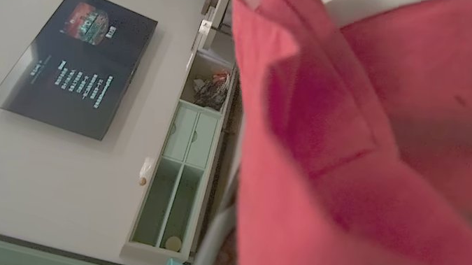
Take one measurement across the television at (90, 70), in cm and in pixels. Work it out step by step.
Real size ≈ 75.1 cm
Edge pixels: (31, 43), (126, 87)
Apparent size = √((126 - 31)² + (87 - 43)²) = 105 px
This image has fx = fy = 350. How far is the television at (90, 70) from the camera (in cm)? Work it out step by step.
Depth = focal length × real size / apparent size = 350 × 75.1 / 105 = 250.3 cm
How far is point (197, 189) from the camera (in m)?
2.259
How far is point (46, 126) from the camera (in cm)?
236.9
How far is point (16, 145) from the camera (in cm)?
224.3
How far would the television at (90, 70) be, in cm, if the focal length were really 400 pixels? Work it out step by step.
Depth = focal length × real size / apparent size = 400 × 75.1 / 105 = 286.1 cm
